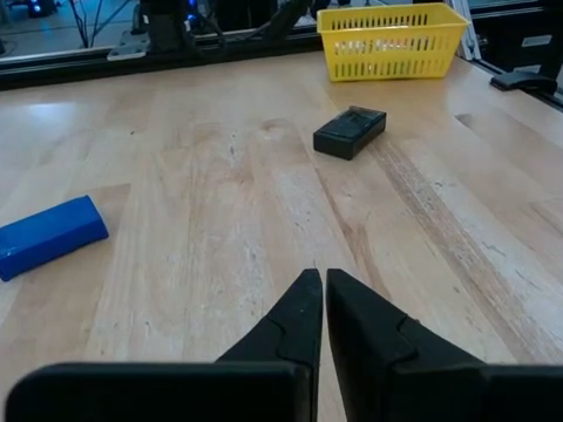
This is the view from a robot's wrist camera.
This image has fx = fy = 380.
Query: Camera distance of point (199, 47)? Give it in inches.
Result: About 20 in.
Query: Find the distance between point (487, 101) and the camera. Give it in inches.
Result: That's 14 in.
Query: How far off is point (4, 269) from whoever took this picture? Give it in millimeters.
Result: 213 mm, roughly.
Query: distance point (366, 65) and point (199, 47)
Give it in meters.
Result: Best guess: 0.24 m.
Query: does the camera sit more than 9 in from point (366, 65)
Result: Yes.
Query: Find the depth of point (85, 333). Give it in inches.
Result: About 7 in from the camera.
